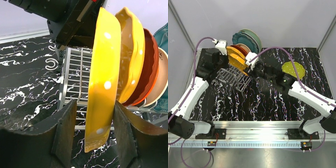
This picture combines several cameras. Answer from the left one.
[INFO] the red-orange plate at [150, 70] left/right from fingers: 0.09 meters to the right
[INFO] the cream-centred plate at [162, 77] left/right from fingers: 0.14 meters to the right
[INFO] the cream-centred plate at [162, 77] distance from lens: 0.28 meters
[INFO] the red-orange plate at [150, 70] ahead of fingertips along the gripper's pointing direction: 0.09 meters
